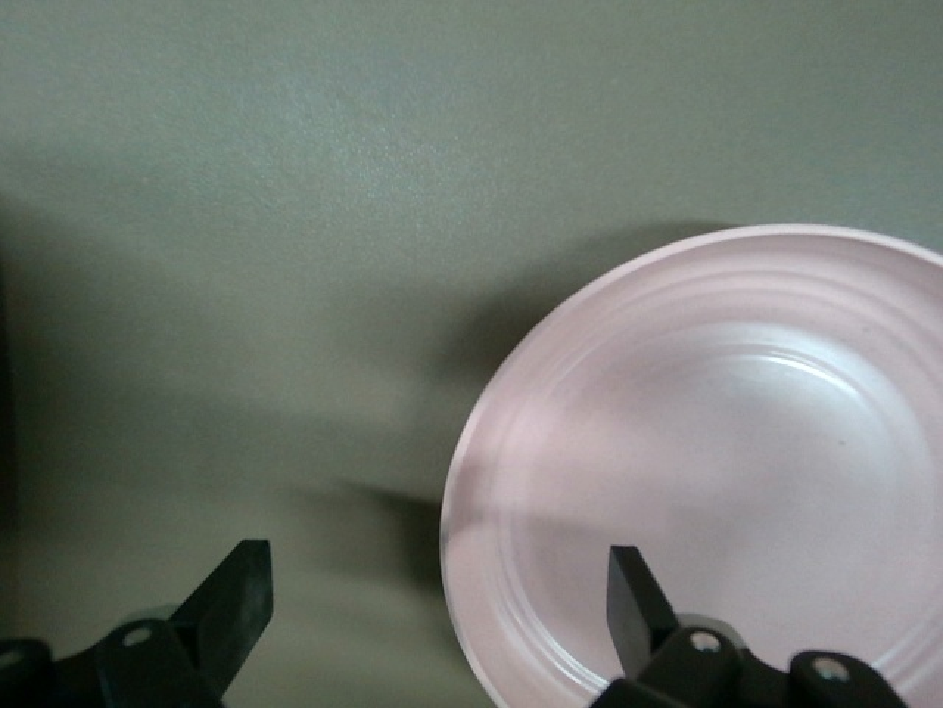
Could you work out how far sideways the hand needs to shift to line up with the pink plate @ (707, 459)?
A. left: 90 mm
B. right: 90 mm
B.
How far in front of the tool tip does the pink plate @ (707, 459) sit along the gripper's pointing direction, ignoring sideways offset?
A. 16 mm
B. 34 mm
B.
